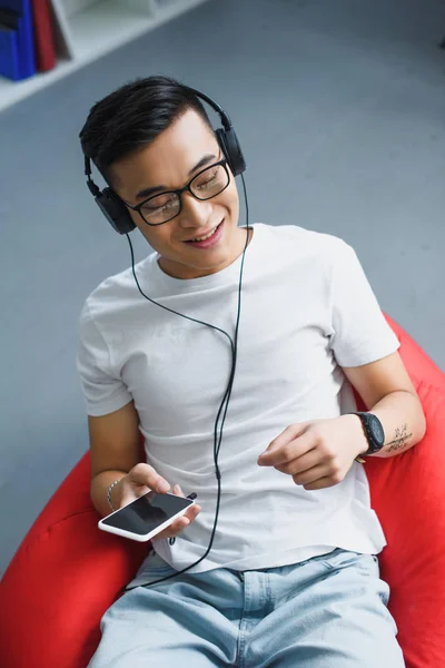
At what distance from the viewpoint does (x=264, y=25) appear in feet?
11.0

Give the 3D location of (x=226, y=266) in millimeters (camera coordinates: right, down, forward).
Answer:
(6, -110, 1250)

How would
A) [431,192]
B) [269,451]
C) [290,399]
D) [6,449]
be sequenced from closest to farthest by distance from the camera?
[269,451], [290,399], [6,449], [431,192]

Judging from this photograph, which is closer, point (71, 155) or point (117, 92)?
point (117, 92)

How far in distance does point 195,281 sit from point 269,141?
1579mm

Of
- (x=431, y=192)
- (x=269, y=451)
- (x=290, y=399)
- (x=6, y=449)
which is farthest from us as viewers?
(x=431, y=192)

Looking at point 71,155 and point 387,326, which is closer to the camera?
point 387,326

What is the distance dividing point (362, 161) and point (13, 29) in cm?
150

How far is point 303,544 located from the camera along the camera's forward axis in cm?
115

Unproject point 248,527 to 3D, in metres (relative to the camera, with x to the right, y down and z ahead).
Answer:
(0.04, 0.30, 1.17)

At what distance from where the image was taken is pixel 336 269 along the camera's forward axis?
1222 mm

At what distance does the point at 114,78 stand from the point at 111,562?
7.64 feet

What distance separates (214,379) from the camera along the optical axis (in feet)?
3.99

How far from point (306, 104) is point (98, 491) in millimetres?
1979

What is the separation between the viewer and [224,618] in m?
1.12

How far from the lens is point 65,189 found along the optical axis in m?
2.66

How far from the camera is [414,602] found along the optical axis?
1183 millimetres

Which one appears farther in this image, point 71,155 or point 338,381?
point 71,155

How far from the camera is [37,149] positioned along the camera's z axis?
2850 mm

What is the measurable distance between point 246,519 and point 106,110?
2.12 feet

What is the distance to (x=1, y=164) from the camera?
111 inches

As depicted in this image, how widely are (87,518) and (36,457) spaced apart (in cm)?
59

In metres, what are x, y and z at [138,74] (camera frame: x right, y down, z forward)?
(-0.34, -1.05, 3.10)
